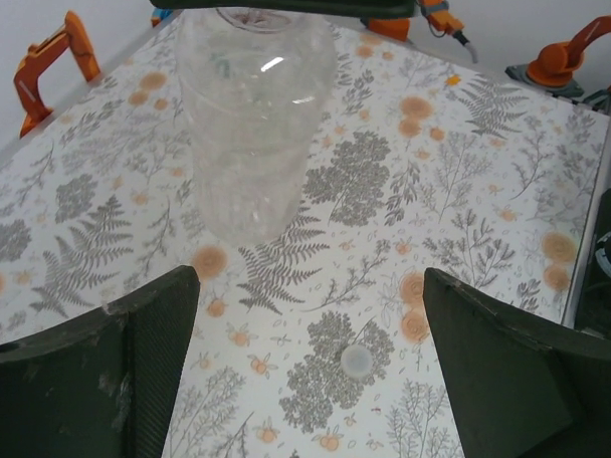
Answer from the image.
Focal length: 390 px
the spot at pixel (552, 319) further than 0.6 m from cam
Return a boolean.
false
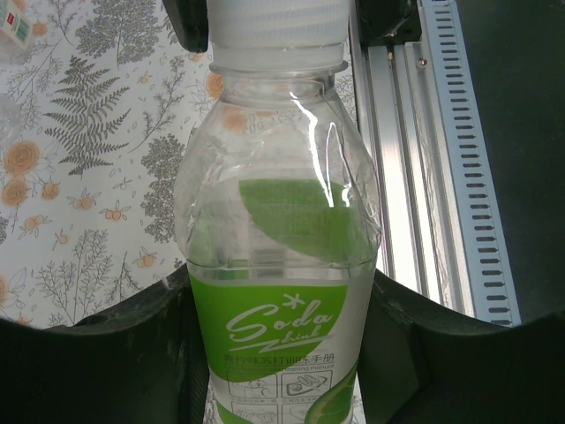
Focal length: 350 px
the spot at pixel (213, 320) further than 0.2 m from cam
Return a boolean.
false
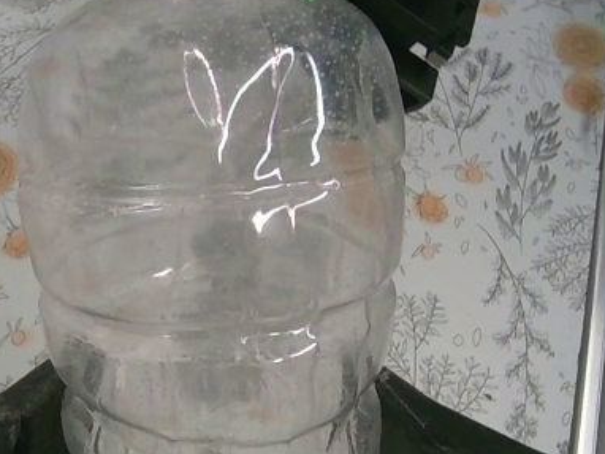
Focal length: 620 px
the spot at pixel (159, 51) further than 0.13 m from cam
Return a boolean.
false
